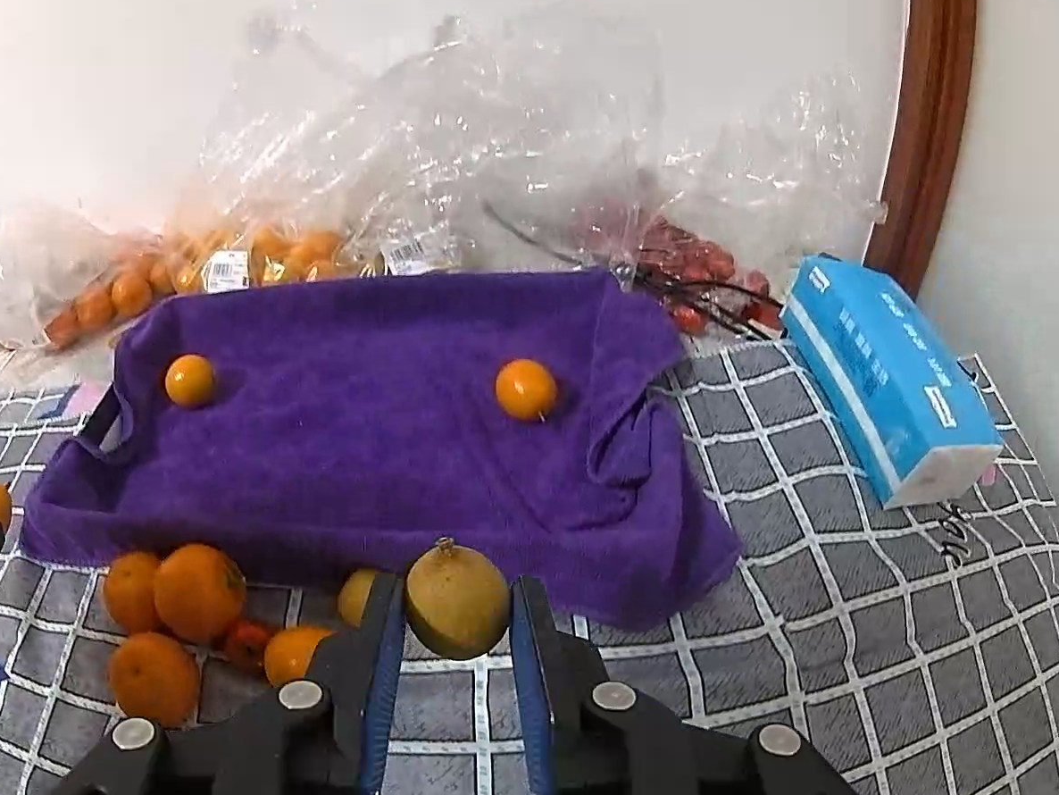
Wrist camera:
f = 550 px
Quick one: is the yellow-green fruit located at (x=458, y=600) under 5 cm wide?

Yes

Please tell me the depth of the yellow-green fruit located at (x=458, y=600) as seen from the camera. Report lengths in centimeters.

The depth is 11 cm.

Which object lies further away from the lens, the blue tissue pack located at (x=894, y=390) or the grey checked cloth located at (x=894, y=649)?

Probably the blue tissue pack.

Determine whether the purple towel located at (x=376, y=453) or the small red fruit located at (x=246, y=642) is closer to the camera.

That's the small red fruit.

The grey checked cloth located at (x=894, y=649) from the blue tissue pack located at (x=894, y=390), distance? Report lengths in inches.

About 5 in, straight-line.

